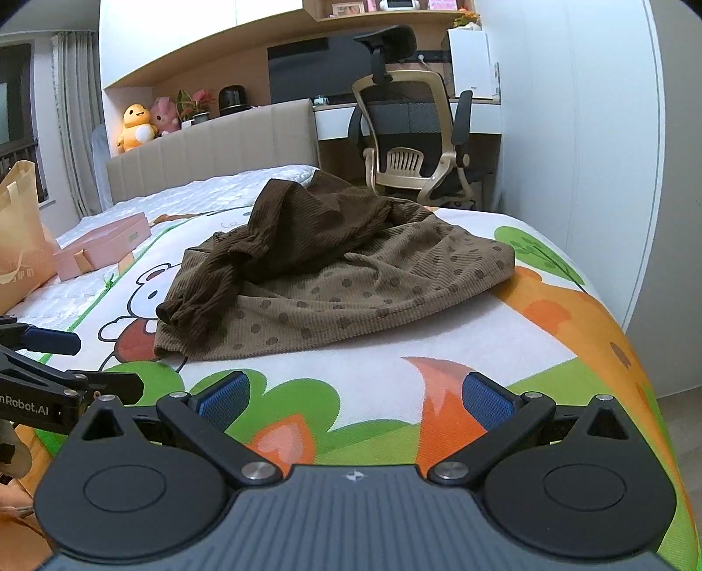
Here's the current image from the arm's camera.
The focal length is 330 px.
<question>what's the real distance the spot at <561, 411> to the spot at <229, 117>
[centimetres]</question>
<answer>177.4</answer>
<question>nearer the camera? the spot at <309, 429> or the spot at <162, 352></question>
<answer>spot at <309, 429></answer>
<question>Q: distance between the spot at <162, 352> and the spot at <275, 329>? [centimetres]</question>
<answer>11.1</answer>
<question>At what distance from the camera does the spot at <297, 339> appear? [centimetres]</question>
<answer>25.6</answer>
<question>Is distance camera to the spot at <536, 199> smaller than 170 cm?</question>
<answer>yes</answer>
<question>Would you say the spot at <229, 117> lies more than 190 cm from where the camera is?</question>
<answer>no</answer>
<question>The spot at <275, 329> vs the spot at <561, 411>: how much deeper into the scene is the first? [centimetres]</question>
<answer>18.7</answer>
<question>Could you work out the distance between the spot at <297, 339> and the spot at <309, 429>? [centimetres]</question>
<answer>8.5</answer>
